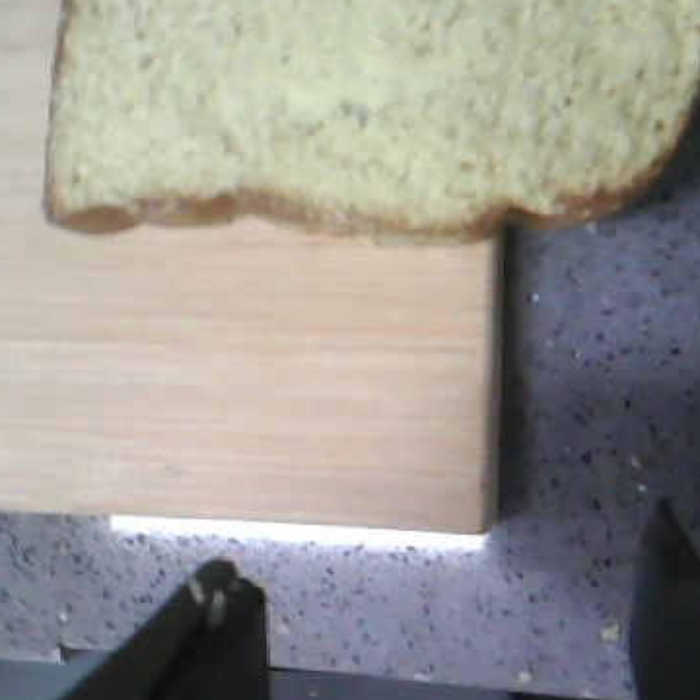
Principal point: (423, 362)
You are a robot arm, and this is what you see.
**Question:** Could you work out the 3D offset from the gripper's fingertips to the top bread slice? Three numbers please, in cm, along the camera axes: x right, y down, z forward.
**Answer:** (-0.5, -9.0, 8.1)

